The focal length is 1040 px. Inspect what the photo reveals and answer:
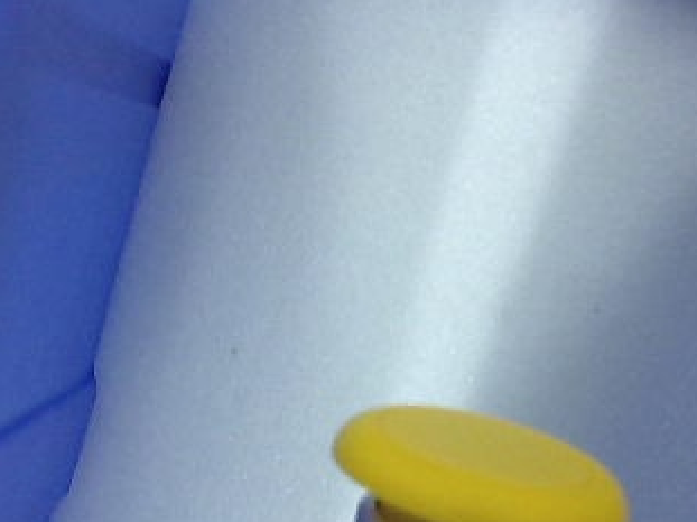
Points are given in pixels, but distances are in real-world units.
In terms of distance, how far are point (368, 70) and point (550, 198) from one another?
5.2cm

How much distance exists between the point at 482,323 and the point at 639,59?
0.071m

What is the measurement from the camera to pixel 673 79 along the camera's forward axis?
0.244 metres

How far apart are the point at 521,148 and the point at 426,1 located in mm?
41

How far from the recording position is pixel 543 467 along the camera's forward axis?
14.2 centimetres

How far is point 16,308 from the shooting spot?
18.9 centimetres

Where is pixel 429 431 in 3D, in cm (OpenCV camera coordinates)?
(1.1, 2.4, 14.8)

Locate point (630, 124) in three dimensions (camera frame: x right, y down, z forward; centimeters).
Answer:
(6.5, -3.2, 24.5)

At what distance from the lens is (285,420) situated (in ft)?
0.826

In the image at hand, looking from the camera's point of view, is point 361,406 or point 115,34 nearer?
point 115,34

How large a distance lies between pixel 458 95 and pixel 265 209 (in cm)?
5.3

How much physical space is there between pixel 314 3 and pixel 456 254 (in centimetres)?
6.7

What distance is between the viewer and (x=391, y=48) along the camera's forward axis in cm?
24.7

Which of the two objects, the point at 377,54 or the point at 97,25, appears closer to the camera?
the point at 97,25

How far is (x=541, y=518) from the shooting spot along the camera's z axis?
133 mm

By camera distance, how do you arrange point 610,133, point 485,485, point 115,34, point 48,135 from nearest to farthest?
point 485,485 < point 48,135 < point 115,34 < point 610,133

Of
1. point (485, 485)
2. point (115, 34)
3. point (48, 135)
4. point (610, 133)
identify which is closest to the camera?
point (485, 485)

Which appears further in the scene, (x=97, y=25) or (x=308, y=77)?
(x=308, y=77)

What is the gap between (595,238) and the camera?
247 mm

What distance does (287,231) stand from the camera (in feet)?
0.820

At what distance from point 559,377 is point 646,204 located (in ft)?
0.148

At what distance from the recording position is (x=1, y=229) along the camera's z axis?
0.171 metres

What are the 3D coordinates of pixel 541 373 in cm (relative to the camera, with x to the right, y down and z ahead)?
(4.6, 2.7, 24.8)
